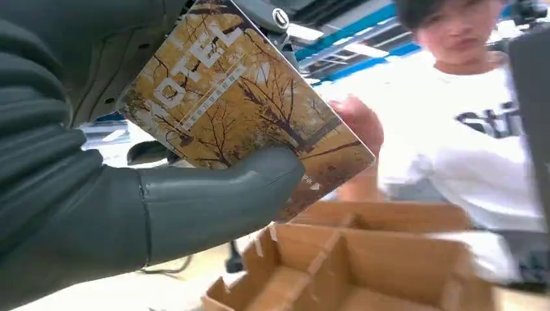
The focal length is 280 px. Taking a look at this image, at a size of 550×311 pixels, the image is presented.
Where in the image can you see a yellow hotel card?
[246, 110]

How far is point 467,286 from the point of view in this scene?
0.155m

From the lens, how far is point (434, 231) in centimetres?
20.4

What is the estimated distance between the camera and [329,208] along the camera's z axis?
11.15 inches

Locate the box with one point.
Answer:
(364, 259)

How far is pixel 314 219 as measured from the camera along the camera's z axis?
0.300 metres
